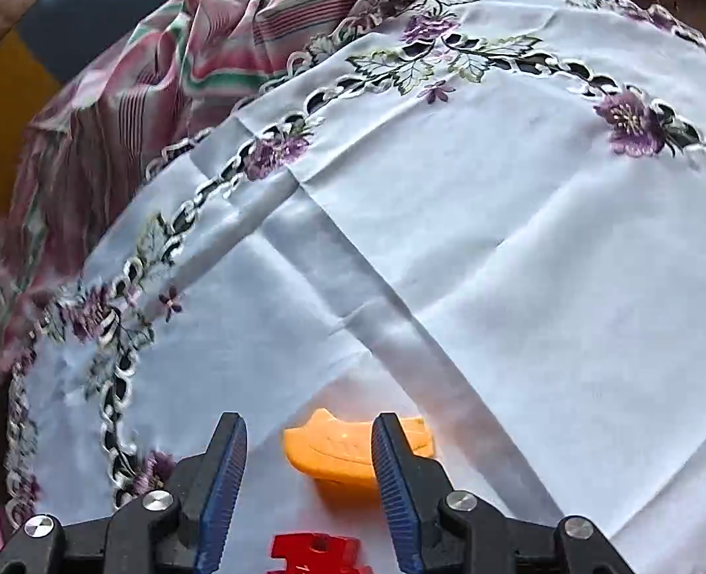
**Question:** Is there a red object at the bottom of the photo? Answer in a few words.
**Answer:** Yes, there is.

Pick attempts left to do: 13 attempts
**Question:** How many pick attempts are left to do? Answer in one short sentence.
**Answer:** There are 13 attempts left to do.

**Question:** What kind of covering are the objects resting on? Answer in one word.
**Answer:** Tablecloth

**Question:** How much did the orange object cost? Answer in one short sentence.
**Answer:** I can't tell its price from the photo.

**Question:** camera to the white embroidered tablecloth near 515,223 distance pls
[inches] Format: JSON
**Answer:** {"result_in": 8.3}

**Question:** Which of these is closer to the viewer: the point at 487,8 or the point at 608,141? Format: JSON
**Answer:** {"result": "point at 608,141"}

